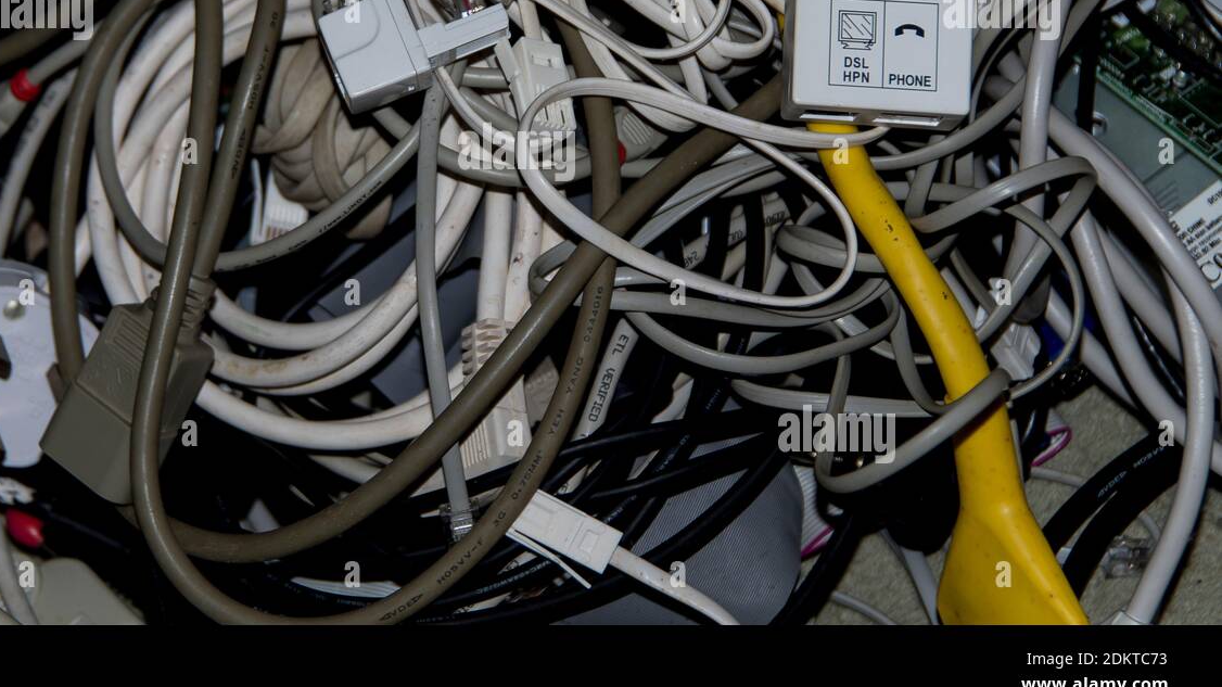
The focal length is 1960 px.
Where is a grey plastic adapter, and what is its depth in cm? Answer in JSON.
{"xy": [115, 392], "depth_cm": 52.0}
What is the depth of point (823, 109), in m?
0.496
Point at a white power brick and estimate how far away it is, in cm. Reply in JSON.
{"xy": [881, 3], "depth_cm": 49.7}
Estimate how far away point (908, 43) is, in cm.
49.4
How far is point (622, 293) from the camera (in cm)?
51.3
